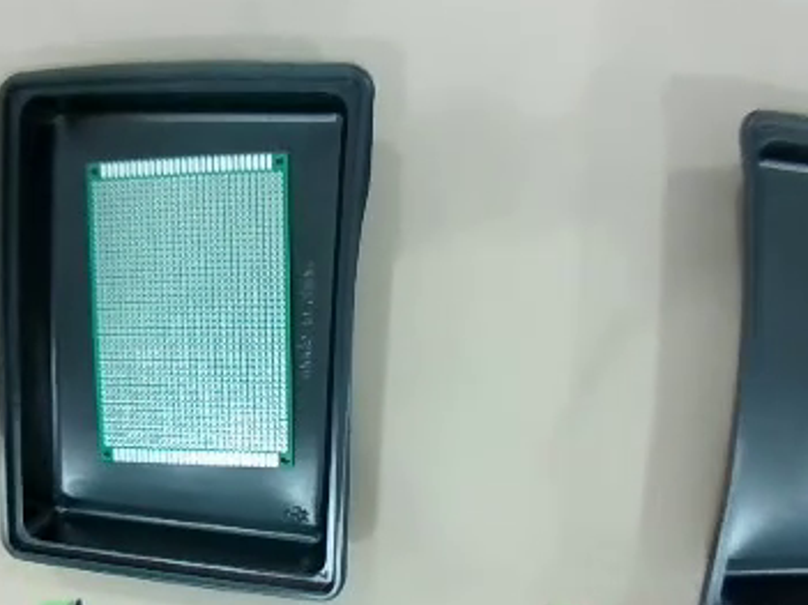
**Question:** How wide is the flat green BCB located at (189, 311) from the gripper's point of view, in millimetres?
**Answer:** 79 millimetres

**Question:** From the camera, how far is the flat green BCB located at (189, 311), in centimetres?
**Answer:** 31.2 centimetres from the camera.

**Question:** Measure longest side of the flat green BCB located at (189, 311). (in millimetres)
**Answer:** Looks like 119 millimetres.

